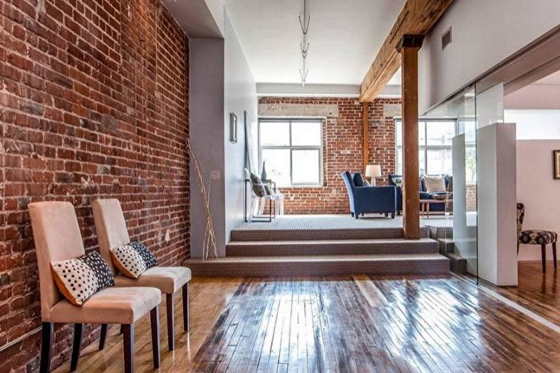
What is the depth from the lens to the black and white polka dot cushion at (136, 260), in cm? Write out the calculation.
Edge pixels: (116, 268), (148, 248)
Physical size across the view ≈ 26.8 cm
Apparent size = √((148 − 116)² + (268 − 248)²) = 38 px
Focal length ≈ 380 px
Distance from the camera = focal length × physical size ÷ apparent size = 380 × 26.8 ÷ 38 = 268.0 cm
